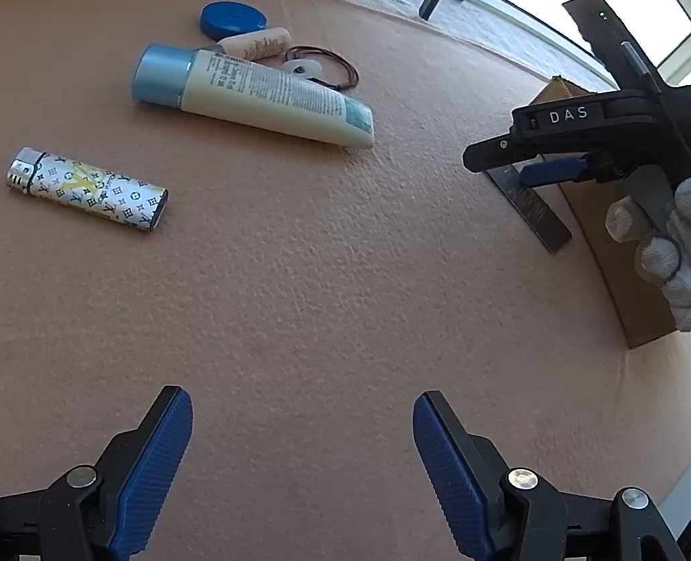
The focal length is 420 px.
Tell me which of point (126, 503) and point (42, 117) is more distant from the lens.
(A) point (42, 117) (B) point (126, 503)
A

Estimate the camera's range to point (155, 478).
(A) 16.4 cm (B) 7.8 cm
B

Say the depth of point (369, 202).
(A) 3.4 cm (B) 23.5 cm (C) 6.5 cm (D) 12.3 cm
B

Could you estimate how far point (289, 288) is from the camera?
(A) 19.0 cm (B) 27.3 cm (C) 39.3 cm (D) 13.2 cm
A

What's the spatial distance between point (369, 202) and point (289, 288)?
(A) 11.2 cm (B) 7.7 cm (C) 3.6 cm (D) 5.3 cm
B

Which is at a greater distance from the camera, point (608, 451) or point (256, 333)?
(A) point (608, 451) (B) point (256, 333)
A

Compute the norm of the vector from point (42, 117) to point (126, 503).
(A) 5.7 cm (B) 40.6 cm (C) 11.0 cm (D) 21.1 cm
D

